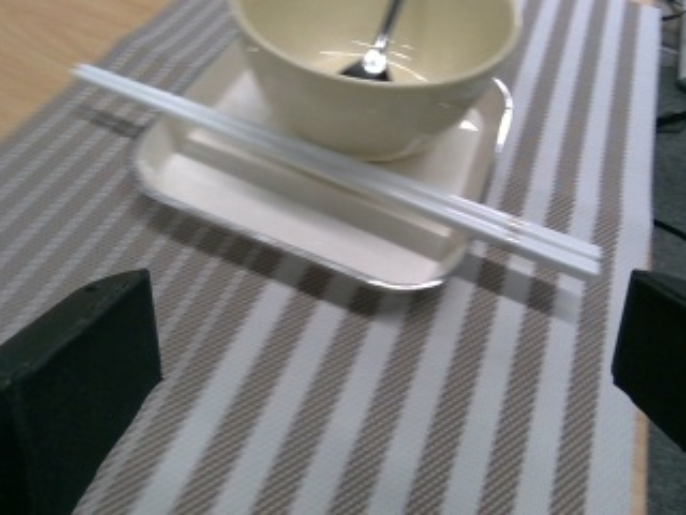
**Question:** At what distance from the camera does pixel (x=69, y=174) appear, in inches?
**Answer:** 8.4

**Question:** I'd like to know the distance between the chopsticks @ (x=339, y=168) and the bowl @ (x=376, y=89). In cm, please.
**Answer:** 4.5

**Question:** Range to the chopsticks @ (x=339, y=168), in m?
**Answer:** 0.199

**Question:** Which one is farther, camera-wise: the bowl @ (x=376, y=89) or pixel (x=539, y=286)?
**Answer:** pixel (x=539, y=286)

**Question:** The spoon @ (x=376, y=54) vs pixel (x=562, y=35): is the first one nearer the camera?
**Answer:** Yes

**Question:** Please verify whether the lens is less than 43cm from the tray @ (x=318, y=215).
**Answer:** Yes

